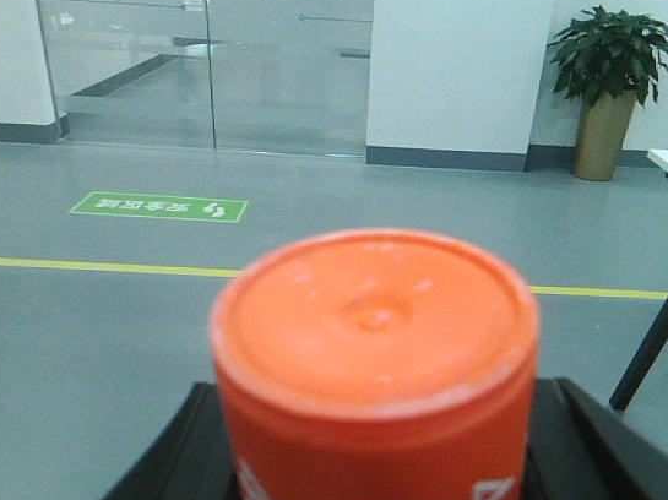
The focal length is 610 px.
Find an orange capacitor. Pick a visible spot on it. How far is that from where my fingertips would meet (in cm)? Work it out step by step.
Where the fingertips would meet: at (372, 404), depth ≈ 12.0 cm
Orange capacitor: at (375, 352), depth ≈ 7.8 cm
Forward = object depth - fingertip depth = 7.8 - 12.0 = -4.2 cm
Right of the fingertips ≈ 0.0 cm
Down from the fingertips ≈ -1.7 cm
Total distance = √(forward² + right² + down²) = √((-4.2)² + 0.0² + (-1.7)²) = 4.5 cm
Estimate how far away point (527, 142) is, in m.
3.725
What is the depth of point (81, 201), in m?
2.932
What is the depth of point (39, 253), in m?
2.407
